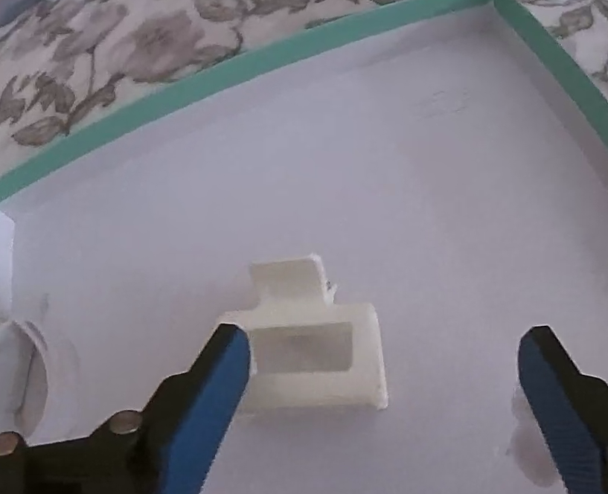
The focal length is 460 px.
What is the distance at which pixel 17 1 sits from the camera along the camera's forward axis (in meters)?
0.352

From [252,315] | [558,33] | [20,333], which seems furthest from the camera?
[558,33]

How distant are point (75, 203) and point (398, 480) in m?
0.197

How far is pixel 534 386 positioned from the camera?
0.092 m

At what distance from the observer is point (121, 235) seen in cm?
20.2

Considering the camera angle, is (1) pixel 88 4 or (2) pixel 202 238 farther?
(1) pixel 88 4

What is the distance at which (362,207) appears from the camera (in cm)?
17.8

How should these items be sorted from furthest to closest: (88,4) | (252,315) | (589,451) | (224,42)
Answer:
(88,4), (224,42), (252,315), (589,451)

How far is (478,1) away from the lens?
0.184 m

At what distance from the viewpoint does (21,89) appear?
28.9 cm

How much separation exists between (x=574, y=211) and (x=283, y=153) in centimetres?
12.4

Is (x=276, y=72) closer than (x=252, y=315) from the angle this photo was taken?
No

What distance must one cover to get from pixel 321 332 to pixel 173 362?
6.9 centimetres

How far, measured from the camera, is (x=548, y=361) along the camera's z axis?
0.086 meters

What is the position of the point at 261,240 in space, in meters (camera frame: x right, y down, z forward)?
(-0.017, -0.002, 0.183)

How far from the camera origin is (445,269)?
0.159m

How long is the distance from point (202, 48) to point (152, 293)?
14.7 centimetres

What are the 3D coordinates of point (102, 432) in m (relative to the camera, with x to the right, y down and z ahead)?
(-0.040, 0.036, 0.077)

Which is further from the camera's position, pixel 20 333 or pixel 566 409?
pixel 20 333

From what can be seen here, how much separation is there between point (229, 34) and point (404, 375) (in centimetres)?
20.9

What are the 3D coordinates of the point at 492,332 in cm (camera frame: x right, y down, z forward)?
(6.4, 3.1, 14.6)

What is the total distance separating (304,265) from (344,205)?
0.163 feet

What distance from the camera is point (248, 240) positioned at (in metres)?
0.184
